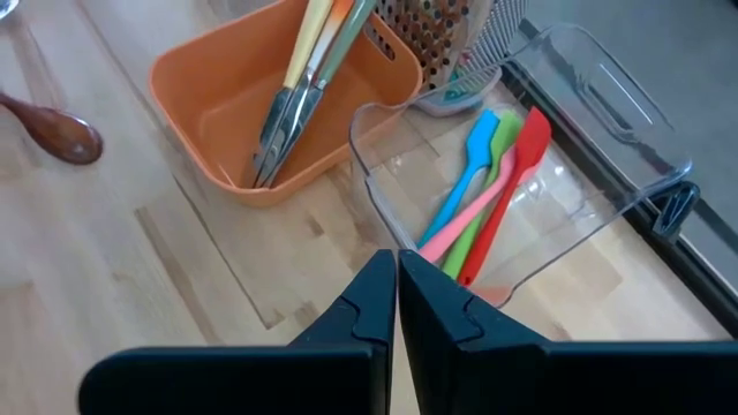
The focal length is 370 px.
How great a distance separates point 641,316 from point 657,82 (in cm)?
177.6

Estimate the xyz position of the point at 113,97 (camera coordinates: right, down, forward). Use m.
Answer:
(-0.250, -0.107, 0.367)

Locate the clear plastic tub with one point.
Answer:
(600, 93)

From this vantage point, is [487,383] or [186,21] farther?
[186,21]

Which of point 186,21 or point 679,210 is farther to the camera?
point 186,21

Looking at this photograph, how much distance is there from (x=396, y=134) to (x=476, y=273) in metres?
0.16

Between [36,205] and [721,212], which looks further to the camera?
[721,212]

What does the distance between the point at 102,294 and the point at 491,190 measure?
0.36 meters

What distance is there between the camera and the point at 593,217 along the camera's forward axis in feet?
1.29

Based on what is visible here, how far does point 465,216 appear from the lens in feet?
1.16

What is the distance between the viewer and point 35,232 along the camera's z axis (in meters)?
0.32

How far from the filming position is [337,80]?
404 millimetres

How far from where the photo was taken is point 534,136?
390 millimetres

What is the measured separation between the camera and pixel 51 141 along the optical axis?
0.33m

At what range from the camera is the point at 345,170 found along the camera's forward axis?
1.230 ft

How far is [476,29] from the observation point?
30.9cm

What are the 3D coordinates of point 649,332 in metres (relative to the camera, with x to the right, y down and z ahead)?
(0.270, 0.122, 0.358)

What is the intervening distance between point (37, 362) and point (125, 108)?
22.9 centimetres
